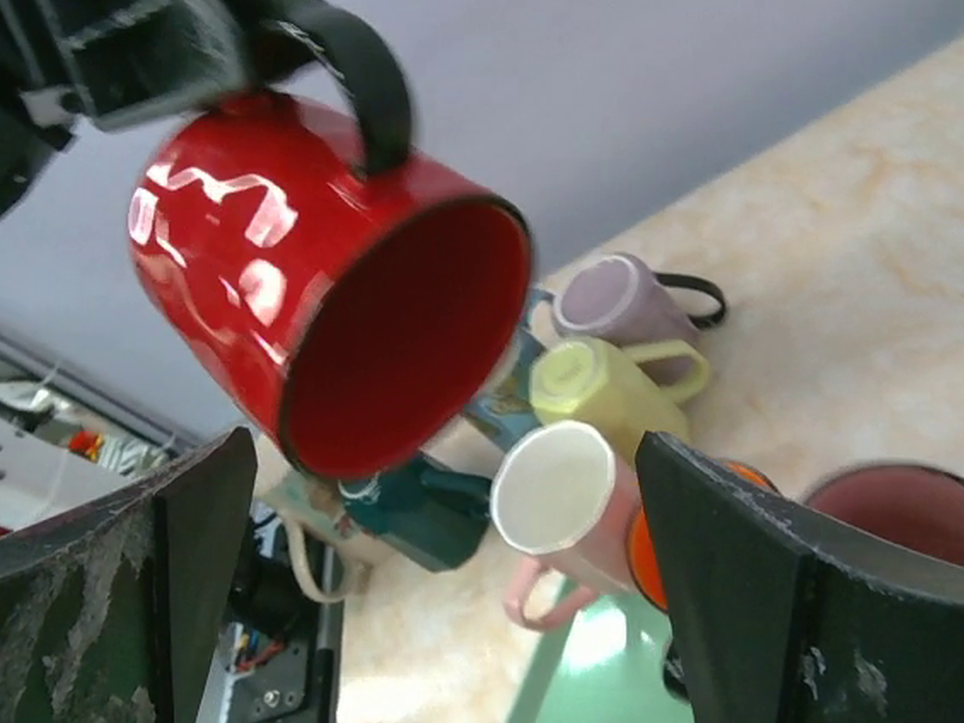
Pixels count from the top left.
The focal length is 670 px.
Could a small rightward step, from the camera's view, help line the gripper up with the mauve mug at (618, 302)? yes
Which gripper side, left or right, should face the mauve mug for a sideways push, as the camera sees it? right
